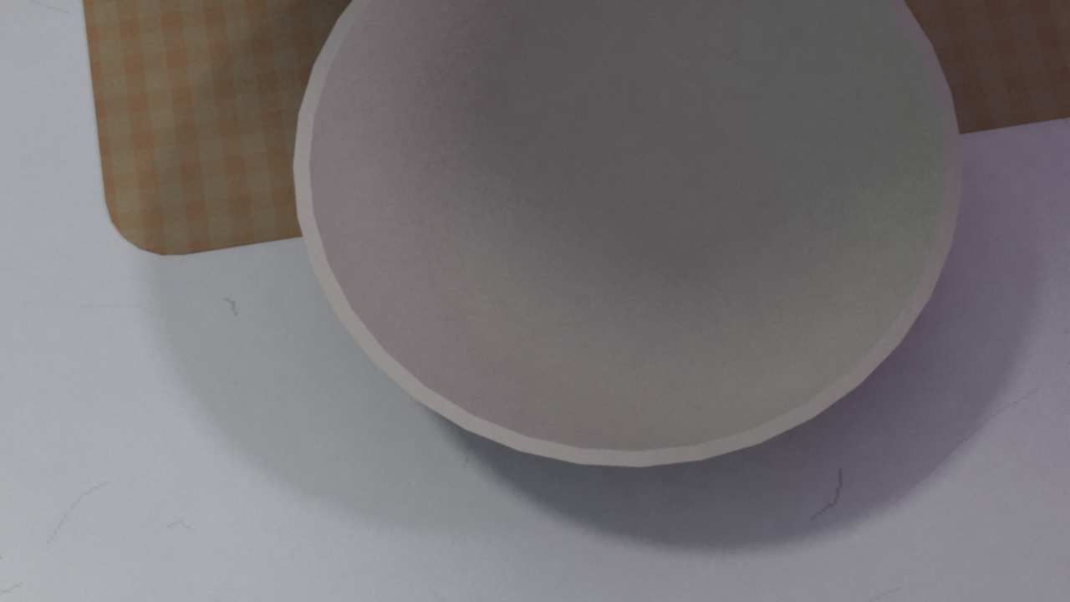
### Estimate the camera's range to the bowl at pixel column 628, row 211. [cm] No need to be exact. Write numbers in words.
fifty-seven centimetres

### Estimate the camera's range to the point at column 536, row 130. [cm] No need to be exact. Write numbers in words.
fifty-eight centimetres

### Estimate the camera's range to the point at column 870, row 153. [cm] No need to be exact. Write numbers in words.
fifty-six centimetres

